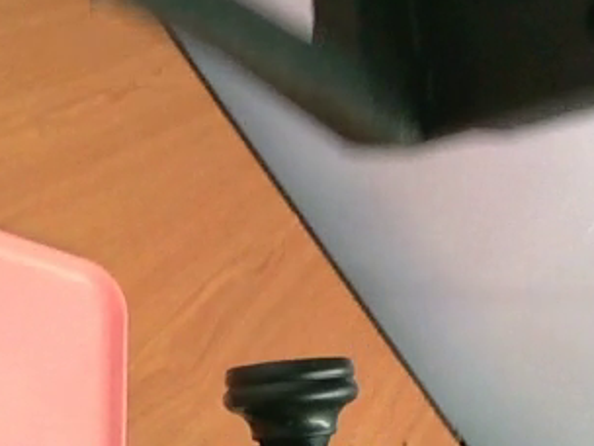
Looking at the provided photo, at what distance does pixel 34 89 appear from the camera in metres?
0.569

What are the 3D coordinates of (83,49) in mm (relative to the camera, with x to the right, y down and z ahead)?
(-176, -142, 629)

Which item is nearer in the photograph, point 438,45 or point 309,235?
point 438,45

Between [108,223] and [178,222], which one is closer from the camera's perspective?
[108,223]

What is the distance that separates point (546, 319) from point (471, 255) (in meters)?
0.096

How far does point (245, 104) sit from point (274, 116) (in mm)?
36

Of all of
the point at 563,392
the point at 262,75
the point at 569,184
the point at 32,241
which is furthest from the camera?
the point at 563,392

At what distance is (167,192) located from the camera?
2.038 ft

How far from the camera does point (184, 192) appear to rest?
63.5 cm

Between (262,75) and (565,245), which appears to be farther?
(565,245)

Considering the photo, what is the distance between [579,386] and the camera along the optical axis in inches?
29.95

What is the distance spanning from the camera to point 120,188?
1.919 feet

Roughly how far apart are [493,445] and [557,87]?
75.3cm

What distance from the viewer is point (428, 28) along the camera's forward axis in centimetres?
16.8

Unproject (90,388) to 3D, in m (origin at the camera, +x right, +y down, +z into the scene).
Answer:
(-0.130, 0.104, 0.482)

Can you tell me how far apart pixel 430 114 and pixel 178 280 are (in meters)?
0.440

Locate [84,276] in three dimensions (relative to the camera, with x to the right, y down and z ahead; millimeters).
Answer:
(-143, 36, 518)

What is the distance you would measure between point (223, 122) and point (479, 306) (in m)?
0.316

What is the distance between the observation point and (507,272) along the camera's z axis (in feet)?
2.467

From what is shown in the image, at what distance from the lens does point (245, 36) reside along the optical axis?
0.144m

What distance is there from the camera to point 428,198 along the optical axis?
0.759m

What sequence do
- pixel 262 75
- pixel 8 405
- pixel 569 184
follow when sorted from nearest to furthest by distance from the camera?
pixel 262 75, pixel 8 405, pixel 569 184

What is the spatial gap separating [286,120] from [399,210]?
150 mm
